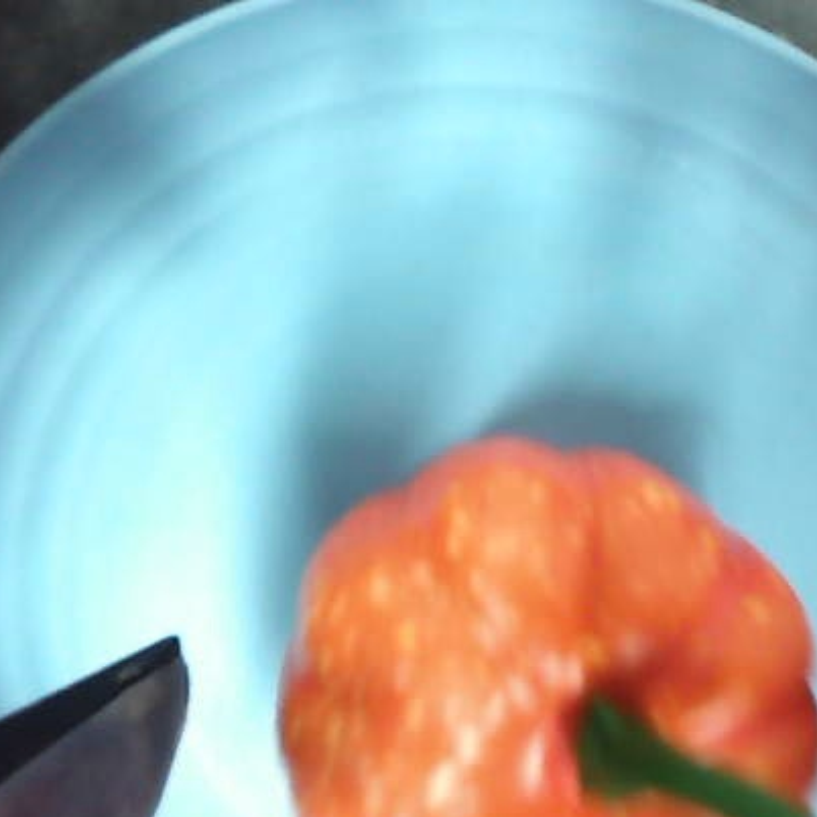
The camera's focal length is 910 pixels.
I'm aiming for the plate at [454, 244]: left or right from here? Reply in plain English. From the hand's current position, the plate at [454, 244] is to the left.
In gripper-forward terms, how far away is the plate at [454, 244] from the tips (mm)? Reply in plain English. Projected onto the approach axis, the distance from the fingertips to the plate at [454, 244] comes to 55 mm.
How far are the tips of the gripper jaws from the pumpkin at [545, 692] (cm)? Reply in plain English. The Euclidean distance from the gripper fingertips to the pumpkin at [545, 692] is 2.1 cm.
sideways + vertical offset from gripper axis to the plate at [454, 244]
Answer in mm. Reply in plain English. Aligning the claw with the plate at [454, 244] in the tool frame takes 10 mm left and 53 mm up.
